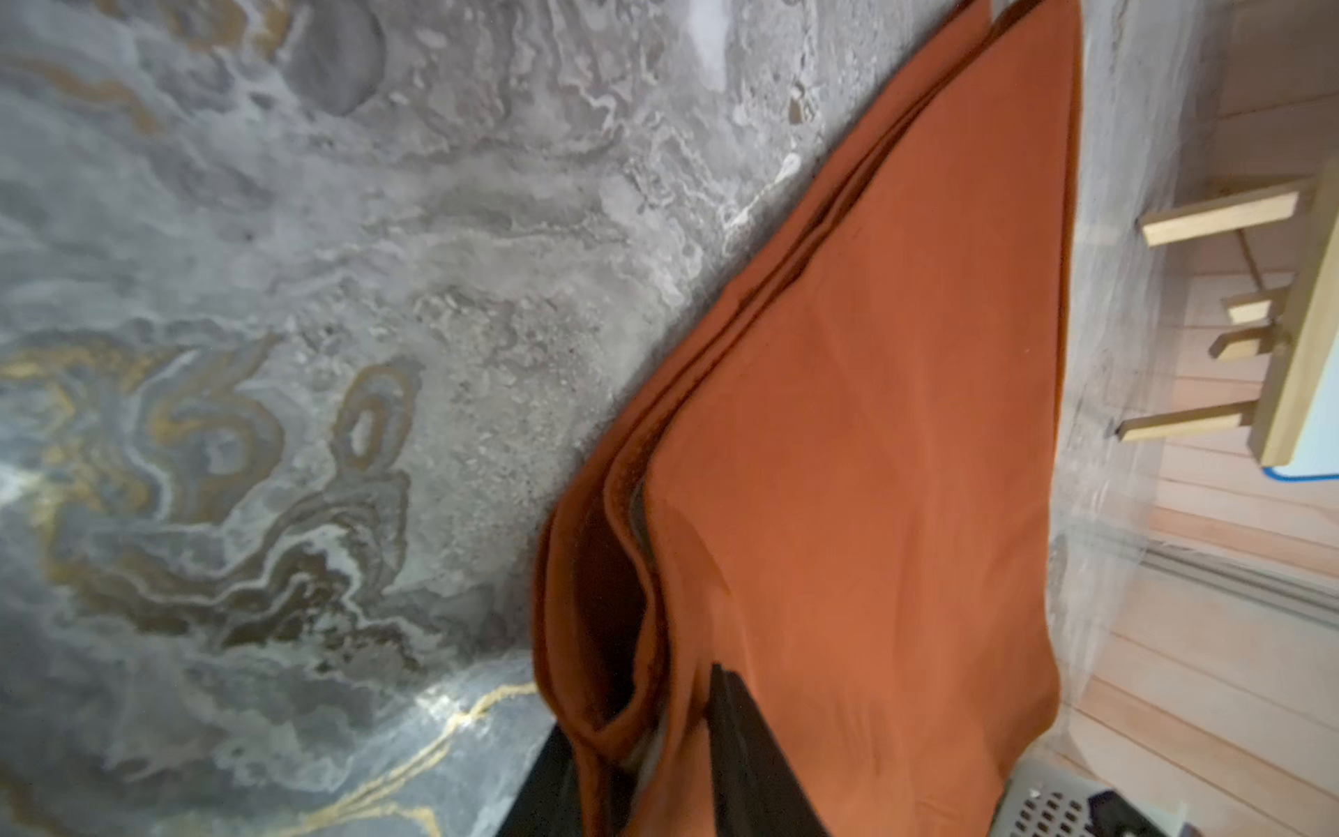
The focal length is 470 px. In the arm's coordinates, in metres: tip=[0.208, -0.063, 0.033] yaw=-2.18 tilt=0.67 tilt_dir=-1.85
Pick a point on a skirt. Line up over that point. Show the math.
Skirt: at (869, 435)
Spot straight below the gripper: (658, 691)
Gap right in the picture ≈ 0.093 m
Gap up in the picture ≈ 0.032 m
Picture right, in the arm's axes = (cos(yaw), sin(yaw)) = (cos(-2.18), sin(-2.18)) = (-0.572, -0.820)
Picture up, in the arm's axes = (-sin(yaw), cos(yaw)) = (0.820, -0.572)
Move = gap right × picture right + gap up × picture up = 0.093 × (-0.572, -0.820) + 0.032 × (0.820, -0.572) = (-0.027, -0.095) m
Goal = tip + move = (0.208, -0.063) + (-0.027, -0.095) = (0.181, -0.158) m
Length of the move = √((-0.027)² + (-0.095)²) = 0.099 m
Lined up before the move (within 0.02 m)? 0.099 ≥ 0.02, so no
